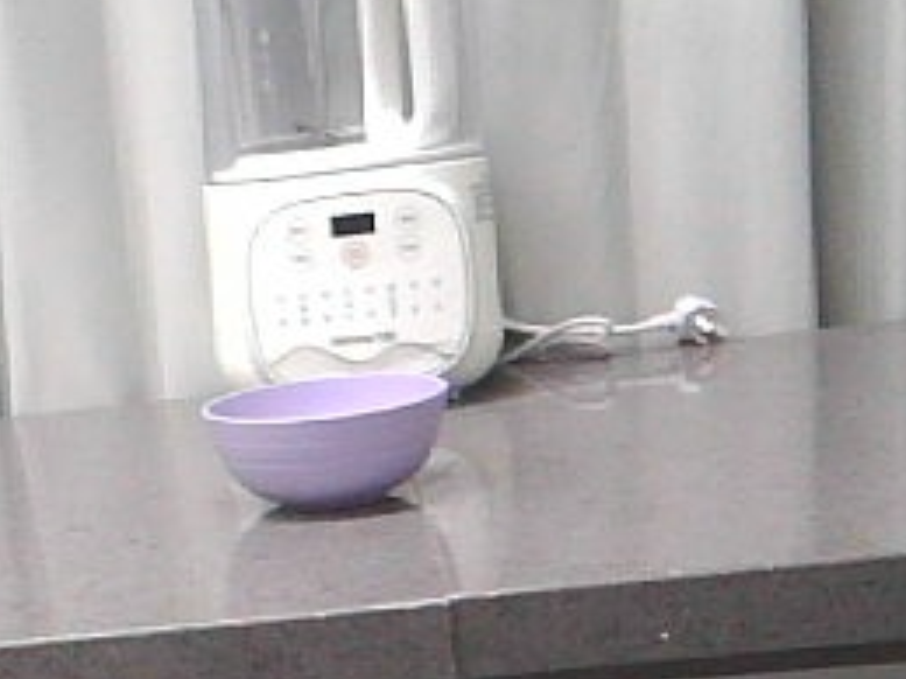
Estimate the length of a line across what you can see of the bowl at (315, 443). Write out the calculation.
Physical span ≈ 11.4 cm
Opposite edges: (217, 451), (433, 434)
Span in the image = √((433 − 217)² + (451 − 434)²) = 217 px
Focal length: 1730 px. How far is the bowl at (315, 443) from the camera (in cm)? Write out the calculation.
Distance = focal length × physical span ÷ span in the image = 1730 × 11.4 ÷ 217 = 90.9 cm
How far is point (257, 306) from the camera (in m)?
1.167
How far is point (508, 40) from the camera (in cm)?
129.7
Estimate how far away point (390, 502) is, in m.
0.937
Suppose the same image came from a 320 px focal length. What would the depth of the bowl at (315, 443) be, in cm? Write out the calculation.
Distance = focal length × physical span ÷ span in the image = 320 × 11.4 ÷ 217 = 16.8 cm
